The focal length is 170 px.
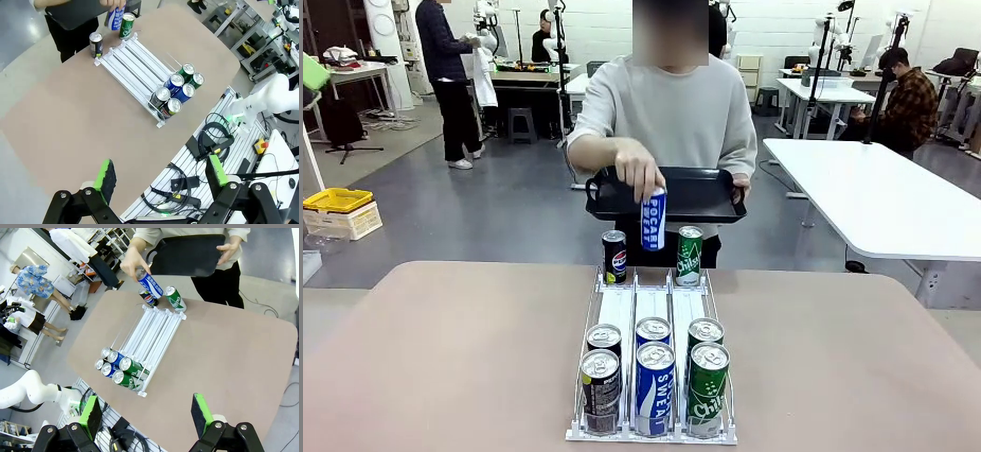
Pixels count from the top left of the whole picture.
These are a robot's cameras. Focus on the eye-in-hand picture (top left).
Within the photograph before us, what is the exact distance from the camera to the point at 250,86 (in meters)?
2.143

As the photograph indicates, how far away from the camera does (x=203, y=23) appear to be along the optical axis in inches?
84.76

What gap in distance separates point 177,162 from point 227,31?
2560 mm

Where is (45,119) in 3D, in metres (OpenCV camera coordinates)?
(-0.388, 0.023, 0.554)

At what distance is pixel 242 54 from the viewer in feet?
6.872

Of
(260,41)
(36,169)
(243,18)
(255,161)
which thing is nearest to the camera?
(36,169)

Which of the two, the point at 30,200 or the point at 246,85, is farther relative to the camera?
the point at 246,85

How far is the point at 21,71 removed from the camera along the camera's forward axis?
1.384 m

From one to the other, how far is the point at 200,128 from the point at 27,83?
5.321ft

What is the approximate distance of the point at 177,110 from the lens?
1.858 ft

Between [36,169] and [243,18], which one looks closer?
[36,169]

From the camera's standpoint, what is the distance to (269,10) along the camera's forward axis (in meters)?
1.581

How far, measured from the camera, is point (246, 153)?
926 millimetres

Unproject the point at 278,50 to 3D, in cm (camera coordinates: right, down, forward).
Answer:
(157.7, -77.7, 153.6)

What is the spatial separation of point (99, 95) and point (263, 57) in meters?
2.658

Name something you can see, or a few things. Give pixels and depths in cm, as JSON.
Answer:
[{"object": "rack", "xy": [135, 69], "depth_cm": 70.0}]

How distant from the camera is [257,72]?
82.75 inches

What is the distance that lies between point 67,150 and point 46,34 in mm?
1719
